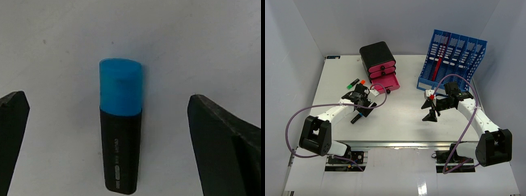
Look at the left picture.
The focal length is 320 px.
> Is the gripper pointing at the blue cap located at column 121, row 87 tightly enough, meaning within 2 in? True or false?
true
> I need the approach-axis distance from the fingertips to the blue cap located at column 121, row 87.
2.9 cm
